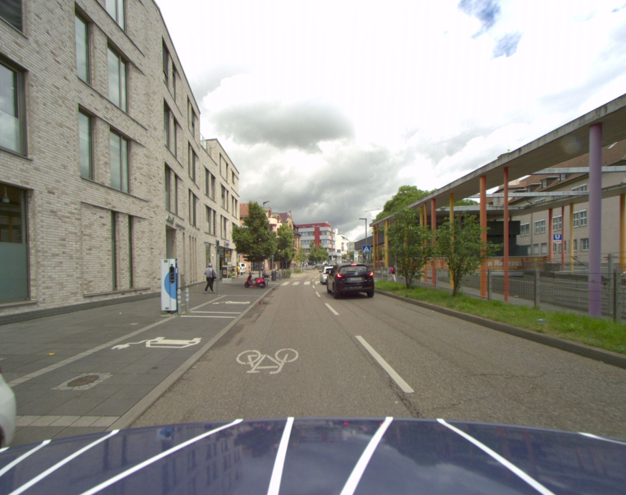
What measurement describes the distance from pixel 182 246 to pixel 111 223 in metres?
6.56

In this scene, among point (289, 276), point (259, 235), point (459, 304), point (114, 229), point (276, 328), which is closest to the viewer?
point (276, 328)

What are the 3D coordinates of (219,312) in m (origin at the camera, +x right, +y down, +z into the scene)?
(-3.54, 2.43, 10.59)

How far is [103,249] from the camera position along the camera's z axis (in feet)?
34.5

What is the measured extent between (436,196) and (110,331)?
20376 millimetres

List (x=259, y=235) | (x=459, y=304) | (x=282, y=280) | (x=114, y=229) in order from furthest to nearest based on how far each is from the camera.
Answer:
(x=282, y=280), (x=259, y=235), (x=114, y=229), (x=459, y=304)

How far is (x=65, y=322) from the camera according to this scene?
810 centimetres

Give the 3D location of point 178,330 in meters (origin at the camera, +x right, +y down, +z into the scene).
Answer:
(-3.64, 2.22, 7.45)

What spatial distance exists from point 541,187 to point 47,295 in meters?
63.4

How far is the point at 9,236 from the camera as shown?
9.30 m

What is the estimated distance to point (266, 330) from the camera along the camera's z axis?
303 inches

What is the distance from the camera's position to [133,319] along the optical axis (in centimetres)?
867

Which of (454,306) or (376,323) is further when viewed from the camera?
(454,306)

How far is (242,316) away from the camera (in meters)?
9.75

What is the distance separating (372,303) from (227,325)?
7.08 metres

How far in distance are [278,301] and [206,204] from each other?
15.5m

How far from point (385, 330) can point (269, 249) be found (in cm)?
1459

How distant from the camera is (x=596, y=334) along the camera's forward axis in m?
5.61

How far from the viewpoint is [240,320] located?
893cm

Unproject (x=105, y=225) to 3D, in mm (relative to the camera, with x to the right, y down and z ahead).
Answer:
(-7959, -843, 10712)

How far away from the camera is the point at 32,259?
7.78m

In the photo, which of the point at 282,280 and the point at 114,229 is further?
the point at 282,280

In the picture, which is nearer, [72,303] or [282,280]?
[72,303]
